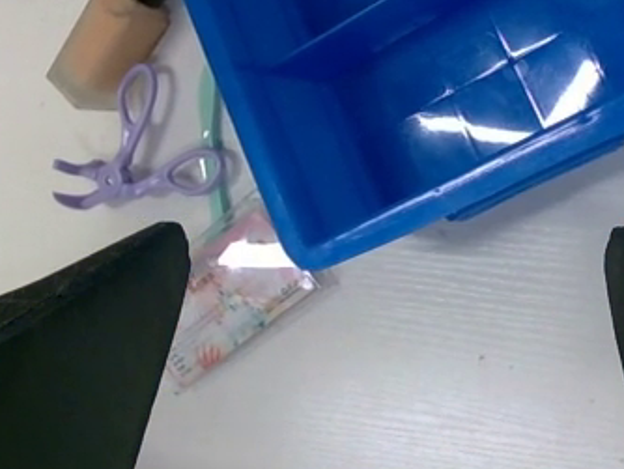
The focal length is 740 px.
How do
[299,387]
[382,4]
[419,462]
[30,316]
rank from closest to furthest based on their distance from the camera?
[30,316] < [382,4] < [419,462] < [299,387]

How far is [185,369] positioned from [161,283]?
11.37 inches

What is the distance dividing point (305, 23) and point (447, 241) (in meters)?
0.13

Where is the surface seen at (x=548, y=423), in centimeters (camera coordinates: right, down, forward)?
(10.9, 8.7, 33.6)

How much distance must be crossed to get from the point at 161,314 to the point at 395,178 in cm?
22.6

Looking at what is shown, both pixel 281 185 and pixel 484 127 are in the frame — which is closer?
pixel 281 185

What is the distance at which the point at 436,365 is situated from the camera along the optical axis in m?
0.36

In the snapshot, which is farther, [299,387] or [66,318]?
[299,387]

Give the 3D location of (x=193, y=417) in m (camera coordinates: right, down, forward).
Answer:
(-0.064, 0.101, 0.439)

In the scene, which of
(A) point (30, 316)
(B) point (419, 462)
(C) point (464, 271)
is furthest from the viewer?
(B) point (419, 462)

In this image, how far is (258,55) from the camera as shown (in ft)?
1.05

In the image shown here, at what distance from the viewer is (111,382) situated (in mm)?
124

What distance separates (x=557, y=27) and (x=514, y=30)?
0.02 meters

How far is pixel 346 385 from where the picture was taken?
38.7 centimetres

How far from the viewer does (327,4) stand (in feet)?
1.20

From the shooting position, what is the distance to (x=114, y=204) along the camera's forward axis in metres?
0.46

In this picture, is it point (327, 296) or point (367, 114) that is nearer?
point (367, 114)

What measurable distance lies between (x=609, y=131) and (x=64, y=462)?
192 millimetres

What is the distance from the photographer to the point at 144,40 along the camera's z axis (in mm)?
414

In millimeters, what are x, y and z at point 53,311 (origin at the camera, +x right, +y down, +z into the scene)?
(-34, 10, 105)

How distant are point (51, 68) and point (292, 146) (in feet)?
0.61

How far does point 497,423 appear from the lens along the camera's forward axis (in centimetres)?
34.8

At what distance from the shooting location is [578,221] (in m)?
0.32
